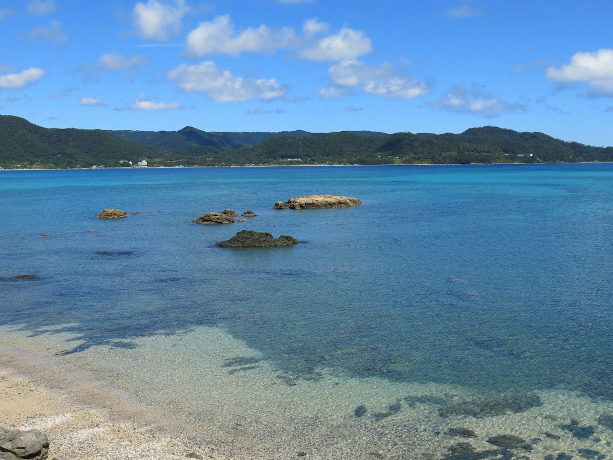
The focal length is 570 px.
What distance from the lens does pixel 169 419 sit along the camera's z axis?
12.5 meters

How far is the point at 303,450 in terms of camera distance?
1104cm

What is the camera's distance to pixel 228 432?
11.8m

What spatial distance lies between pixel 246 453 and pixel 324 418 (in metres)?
2.20

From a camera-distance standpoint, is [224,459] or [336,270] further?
[336,270]

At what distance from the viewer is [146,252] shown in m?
35.7

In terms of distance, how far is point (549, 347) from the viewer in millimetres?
16564

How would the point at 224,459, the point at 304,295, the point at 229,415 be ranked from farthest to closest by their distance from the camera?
1. the point at 304,295
2. the point at 229,415
3. the point at 224,459

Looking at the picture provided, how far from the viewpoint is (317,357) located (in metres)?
16.2

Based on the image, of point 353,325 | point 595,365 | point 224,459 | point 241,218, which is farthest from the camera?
point 241,218

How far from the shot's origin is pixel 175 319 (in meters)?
20.4

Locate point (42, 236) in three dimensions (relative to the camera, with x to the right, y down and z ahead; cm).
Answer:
(-2042, 54, 4393)

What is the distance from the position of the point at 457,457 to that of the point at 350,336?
7488 millimetres

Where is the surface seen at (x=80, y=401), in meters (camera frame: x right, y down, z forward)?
(-5.35, 4.07, 13.39)

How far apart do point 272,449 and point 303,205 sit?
5293 centimetres

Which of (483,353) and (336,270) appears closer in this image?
(483,353)

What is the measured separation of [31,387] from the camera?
1422cm

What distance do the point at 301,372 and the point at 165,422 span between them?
4.06m

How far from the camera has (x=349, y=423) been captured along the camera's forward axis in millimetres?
12212

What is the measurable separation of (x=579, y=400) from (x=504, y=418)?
2.15 meters

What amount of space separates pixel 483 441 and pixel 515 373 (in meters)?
3.90

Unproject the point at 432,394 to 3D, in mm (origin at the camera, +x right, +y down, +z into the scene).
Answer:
(3016, 3924, 13553)

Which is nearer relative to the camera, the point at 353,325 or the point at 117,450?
the point at 117,450
